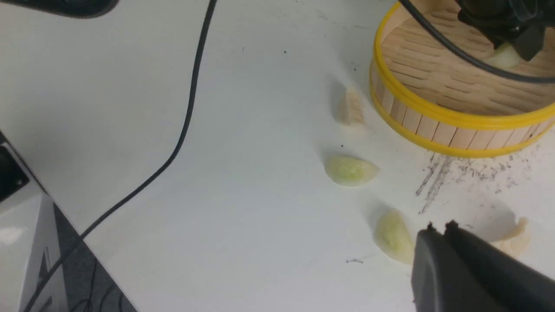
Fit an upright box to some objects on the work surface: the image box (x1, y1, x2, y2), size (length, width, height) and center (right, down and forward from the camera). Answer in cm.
1. beige food piece: [491, 218, 530, 258]; [4.7, 2.1, 2.6]; [22.9, 7.7, 36.9] cm
2. beige food piece: [324, 155, 379, 186]; [5.8, 2.7, 2.4]; [8.0, 1.9, 43.2] cm
3. beige food piece: [338, 88, 365, 126]; [4.0, 2.9, 2.2]; [8.9, -6.0, 48.3] cm

